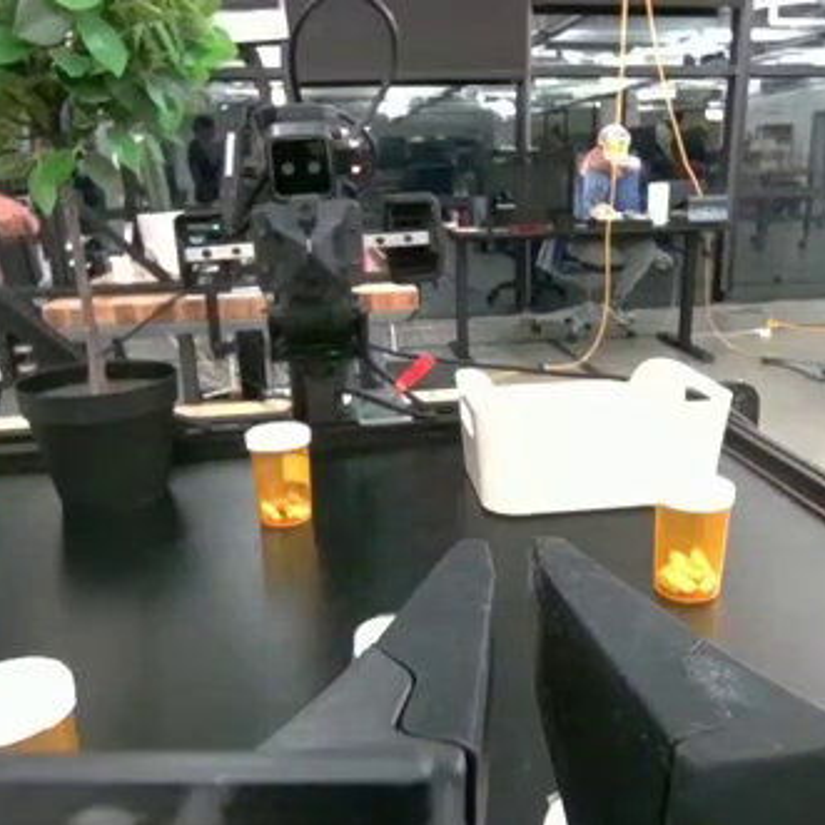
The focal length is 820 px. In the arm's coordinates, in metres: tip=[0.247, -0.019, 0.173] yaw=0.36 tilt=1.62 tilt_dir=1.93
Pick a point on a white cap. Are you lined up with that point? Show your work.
White cap: pixel (11, 699)
Going straight down, the gripper lands: below the picture
Error right in the picture ~ -0.167 m
Error up in the picture ~ 0.152 m
Picture right, in the arm's axes = (cos(yaw), sin(yaw)) = (cos(0.36), sin(0.36)) = (0.936, 0.352)
Picture up, in the arm's axes = (-sin(yaw), cos(yaw)) = (-0.352, 0.936)
Move = error right * picture right + error up * picture up = -0.167 * (0.936, 0.352) + 0.152 * (-0.352, 0.936) = (-0.210, 0.083) m
Goal = tip + move = (0.247, -0.019) + (-0.210, 0.083) = (0.037, 0.064) m
Distance to move = sqrt((-0.210)**2 + 0.083**2) = 0.226 m
Lined up (within 0.02 m)? 0.226 >= 0.02, so no
